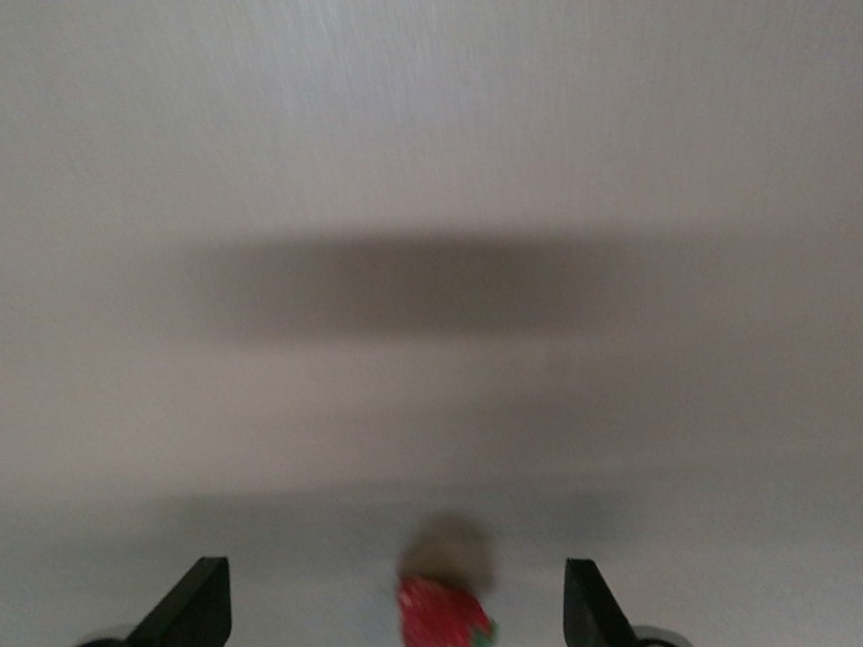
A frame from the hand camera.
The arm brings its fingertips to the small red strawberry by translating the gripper 0.6 inches right, 0.9 inches down and 0.3 inches forward.
